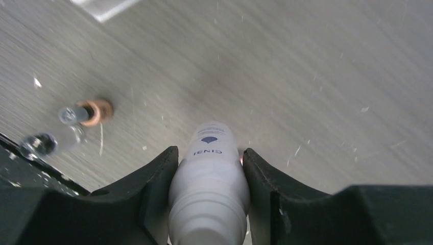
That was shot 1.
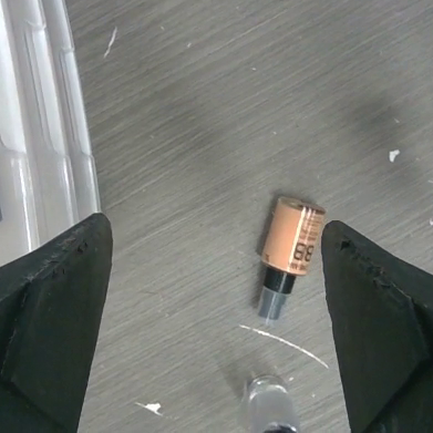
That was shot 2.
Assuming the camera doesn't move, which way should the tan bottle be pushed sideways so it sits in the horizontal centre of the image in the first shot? Right.
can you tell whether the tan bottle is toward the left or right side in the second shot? Right.
